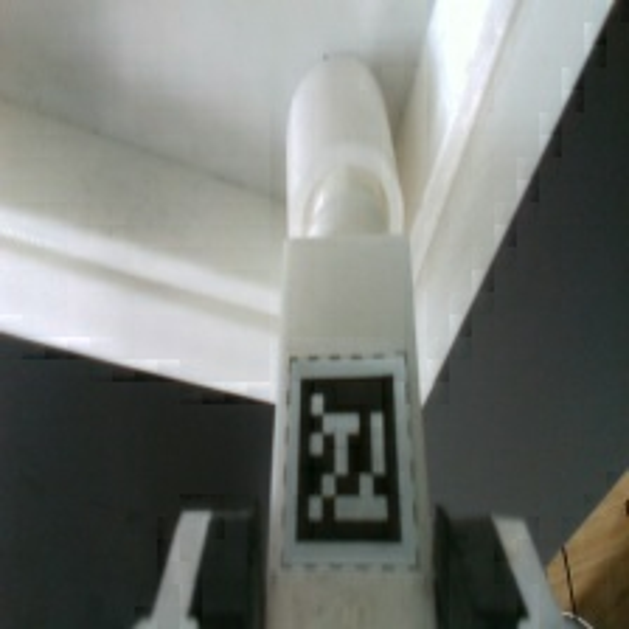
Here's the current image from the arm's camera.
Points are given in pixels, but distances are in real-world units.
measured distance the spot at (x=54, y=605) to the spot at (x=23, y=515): 6.2 centimeters
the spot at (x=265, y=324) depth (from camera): 14.3 centimeters
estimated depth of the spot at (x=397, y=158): 14.5 centimeters
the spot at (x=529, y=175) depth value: 12.4 centimeters
